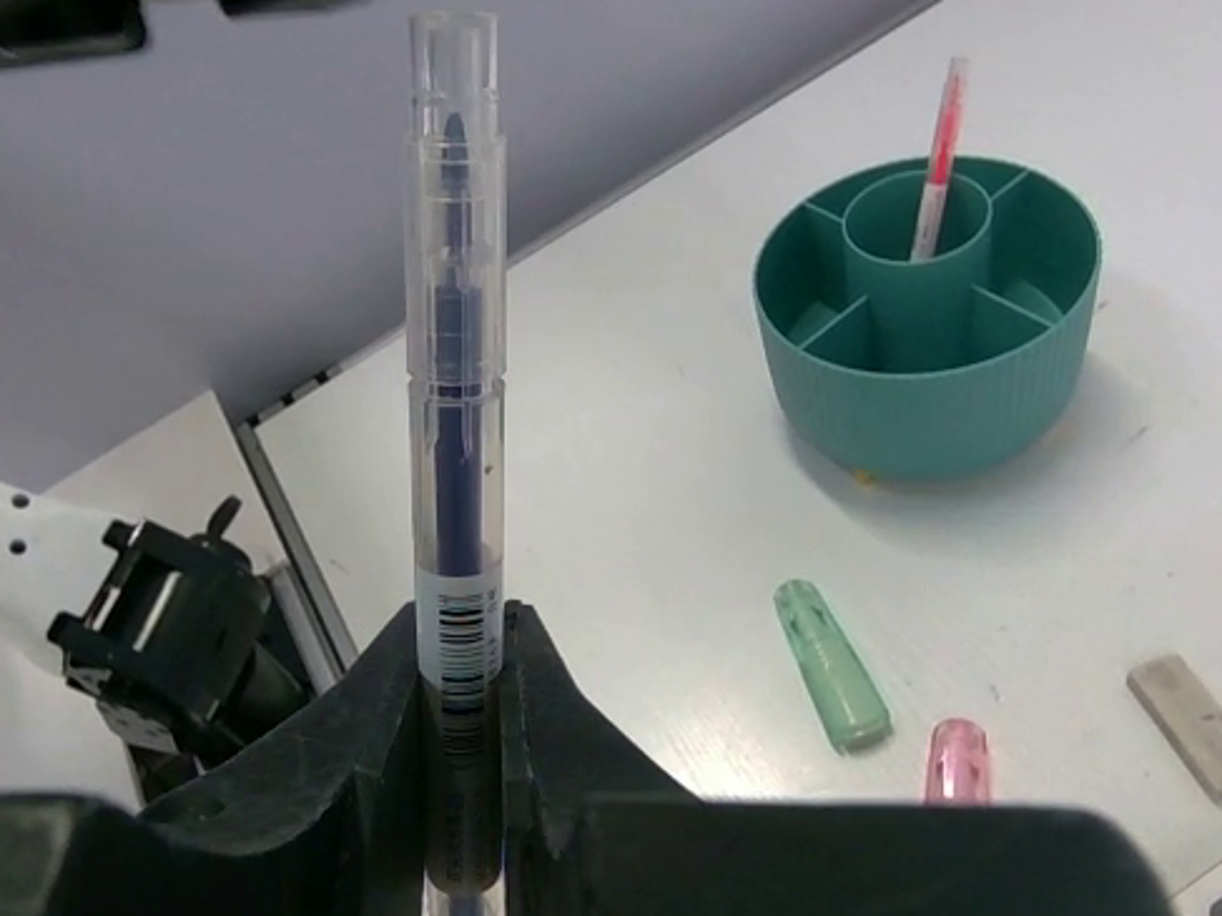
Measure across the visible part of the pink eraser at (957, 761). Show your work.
Real size ≈ 2.4 cm
Edges: (927, 761), (989, 761)
Size in the image = 989 − 927 = 62 px
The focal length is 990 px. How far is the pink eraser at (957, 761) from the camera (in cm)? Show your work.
Depth = focal length × real size ÷ size in the image = 990 × 2.4 ÷ 62 = 38.3 cm
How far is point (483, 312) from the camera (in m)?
0.10
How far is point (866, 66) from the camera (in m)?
0.70
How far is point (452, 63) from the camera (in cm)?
8.6
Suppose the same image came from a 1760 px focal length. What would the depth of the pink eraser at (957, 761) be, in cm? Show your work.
Depth = focal length × real size ÷ size in the image = 1760 × 2.4 ÷ 62 = 68.1 cm
